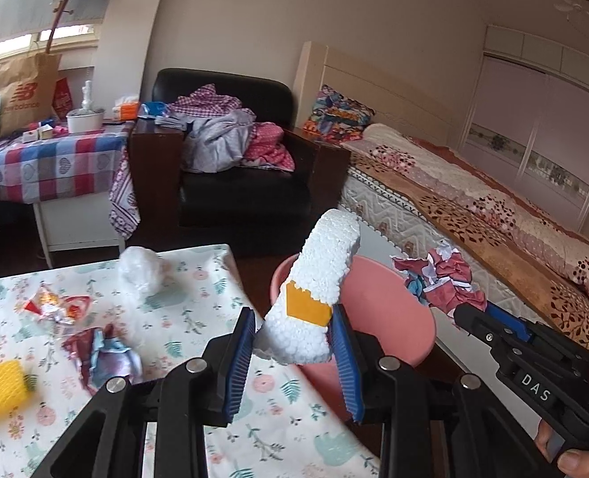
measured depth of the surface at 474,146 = 2615 mm
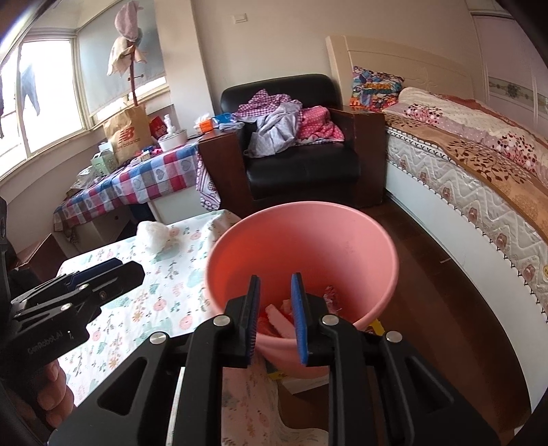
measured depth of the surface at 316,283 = 376 mm
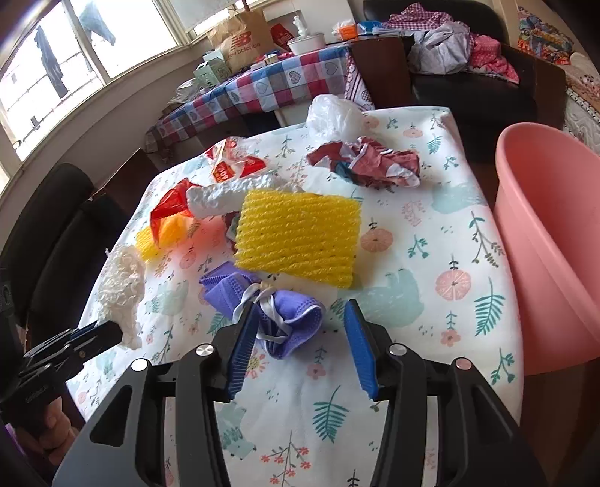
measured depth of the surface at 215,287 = 145 mm
